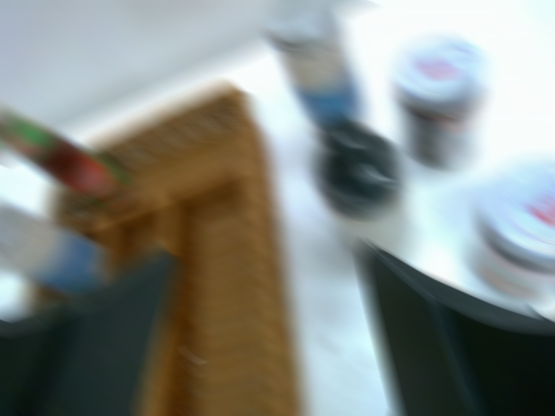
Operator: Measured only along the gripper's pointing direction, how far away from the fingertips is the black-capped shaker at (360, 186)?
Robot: 7.1 cm
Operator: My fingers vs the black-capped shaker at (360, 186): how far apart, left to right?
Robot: right by 5.7 cm
